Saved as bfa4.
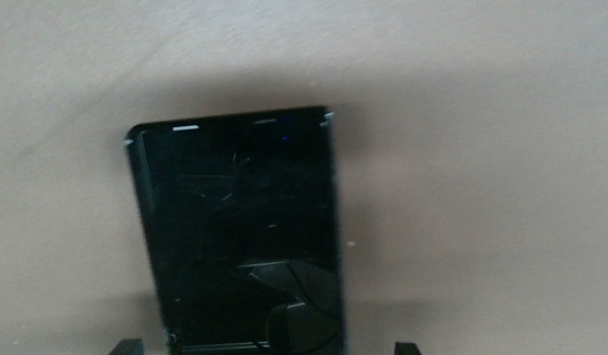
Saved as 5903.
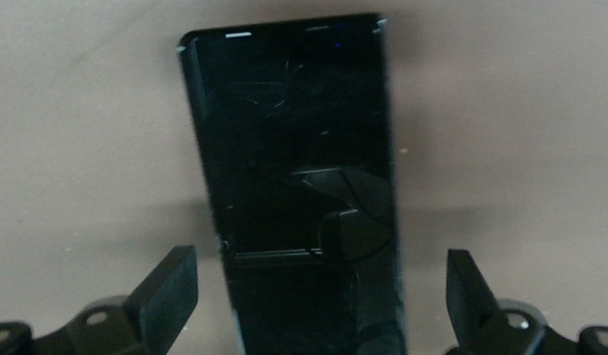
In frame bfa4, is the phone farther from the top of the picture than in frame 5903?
Yes
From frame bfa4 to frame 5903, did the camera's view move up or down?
Down
